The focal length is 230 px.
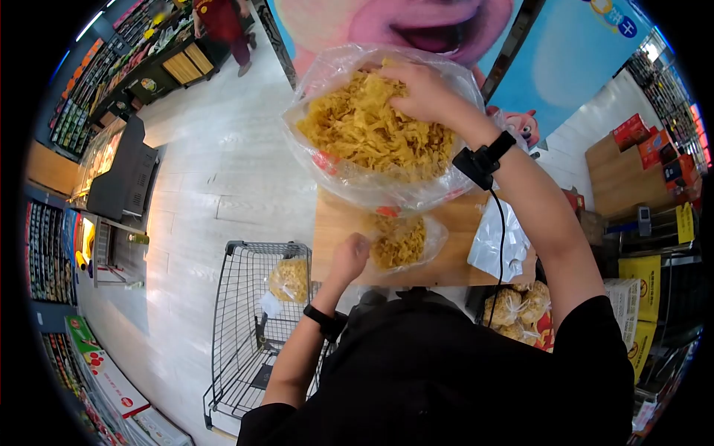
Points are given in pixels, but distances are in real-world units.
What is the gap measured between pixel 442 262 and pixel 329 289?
0.43 metres

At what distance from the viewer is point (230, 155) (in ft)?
5.48

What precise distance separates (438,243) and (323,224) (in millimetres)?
363

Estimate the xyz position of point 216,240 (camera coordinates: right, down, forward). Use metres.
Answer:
(-1.206, 0.121, 1.519)

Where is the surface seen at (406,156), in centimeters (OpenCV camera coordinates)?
(6.8, -12.1, 39.2)

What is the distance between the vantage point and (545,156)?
1.73 m

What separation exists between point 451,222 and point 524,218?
467mm

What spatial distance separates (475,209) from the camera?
72.1 cm

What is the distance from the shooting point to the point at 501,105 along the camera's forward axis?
517mm

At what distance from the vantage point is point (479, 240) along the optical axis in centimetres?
70.0

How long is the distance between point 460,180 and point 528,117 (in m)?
0.48

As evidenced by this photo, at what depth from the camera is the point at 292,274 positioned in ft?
2.88

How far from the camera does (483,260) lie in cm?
69.1

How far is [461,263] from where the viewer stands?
71.3 centimetres

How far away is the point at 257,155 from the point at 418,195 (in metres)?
1.65

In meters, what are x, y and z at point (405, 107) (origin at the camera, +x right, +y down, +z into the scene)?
(0.053, -0.169, 0.297)

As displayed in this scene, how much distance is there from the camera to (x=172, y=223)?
1637mm

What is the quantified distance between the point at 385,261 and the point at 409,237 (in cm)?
10.1

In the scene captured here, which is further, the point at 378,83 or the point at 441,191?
the point at 441,191
